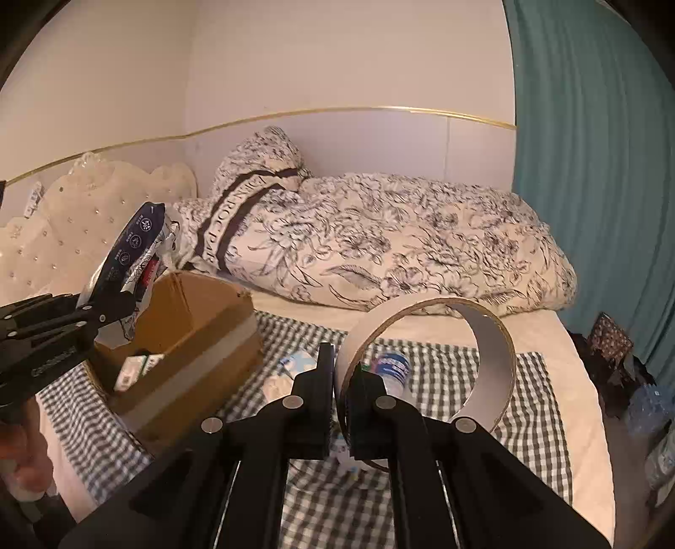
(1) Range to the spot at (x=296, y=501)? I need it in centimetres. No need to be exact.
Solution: 23 centimetres.
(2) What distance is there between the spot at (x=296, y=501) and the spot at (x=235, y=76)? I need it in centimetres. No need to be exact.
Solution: 191 centimetres.
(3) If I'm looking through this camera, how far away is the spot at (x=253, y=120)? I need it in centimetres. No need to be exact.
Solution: 126 centimetres.
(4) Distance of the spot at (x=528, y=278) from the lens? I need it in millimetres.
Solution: 522 millimetres.
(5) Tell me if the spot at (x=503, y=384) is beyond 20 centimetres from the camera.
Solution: No.
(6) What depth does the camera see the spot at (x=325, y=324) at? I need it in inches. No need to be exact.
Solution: 22 inches.
